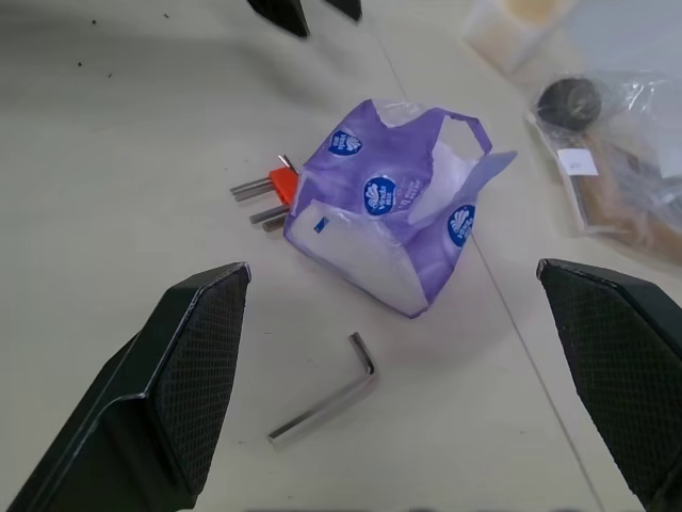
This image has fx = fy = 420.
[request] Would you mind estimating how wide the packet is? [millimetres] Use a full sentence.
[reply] The packet has a width of 100 mm.
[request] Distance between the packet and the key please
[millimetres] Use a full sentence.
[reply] The distance separating the packet and the key is roughly 98 mm.
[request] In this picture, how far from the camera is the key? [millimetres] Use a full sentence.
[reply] The key has a depth from the camera of 204 mm.
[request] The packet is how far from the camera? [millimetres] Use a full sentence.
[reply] Seen from the camera, the packet lies at a depth of 218 mm.
